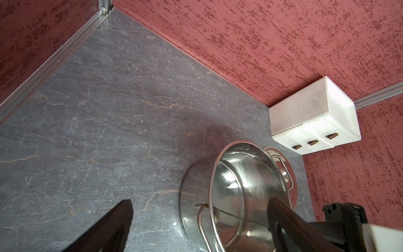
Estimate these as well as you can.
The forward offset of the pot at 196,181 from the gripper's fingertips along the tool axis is 187 millimeters.
